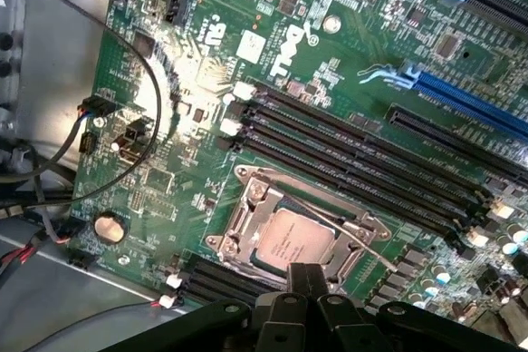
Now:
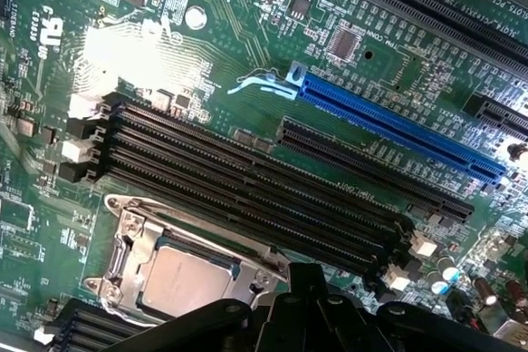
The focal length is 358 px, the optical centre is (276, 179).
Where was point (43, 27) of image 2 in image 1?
[209, 31]
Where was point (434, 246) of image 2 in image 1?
[511, 209]
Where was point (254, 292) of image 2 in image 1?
[351, 250]
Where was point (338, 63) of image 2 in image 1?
[440, 61]
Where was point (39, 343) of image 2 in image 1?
[170, 287]
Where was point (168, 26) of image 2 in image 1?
[308, 30]
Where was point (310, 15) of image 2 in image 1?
[422, 23]
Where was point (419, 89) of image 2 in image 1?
[505, 82]
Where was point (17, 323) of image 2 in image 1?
[143, 274]
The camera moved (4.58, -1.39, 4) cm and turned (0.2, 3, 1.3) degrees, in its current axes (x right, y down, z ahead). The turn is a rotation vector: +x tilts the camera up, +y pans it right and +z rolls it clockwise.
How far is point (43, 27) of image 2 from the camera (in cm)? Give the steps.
In image 1: (209, 31)
Lens distortion: small
Corrected for the turn = (209, 31) rotated by (-0.2, -3, -1.3) degrees = (186, 33)
Disparity in x = 186 - 43 = 143 px
Pixels from centre = 186 - 276 = -90 px
Depth = (focal length · move right - pixels from centre · move ahead) / disparity = (358 · 4.58 - (-90) · 4) / 143 = (1639.64 - (-360)) / 143 = 1999.64 / 143 = 14.0 cm
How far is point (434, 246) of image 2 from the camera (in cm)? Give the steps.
In image 1: (511, 209)
Lens distortion: small
Corrected for the turn = (511, 209) rotated by (-0.2, -3, -1.3) degrees = (486, 204)
Disparity in x = 486 - 434 = 52 px
Pixels from centre = 486 - 276 = 210 px
Depth = (focal length · move right - pixels from centre · move ahead) / disparity = (358 · 4.58 - 210 · 4) / 52 = (1639.64 - 840) / 52 = 799.64 / 52 = 15.4 cm
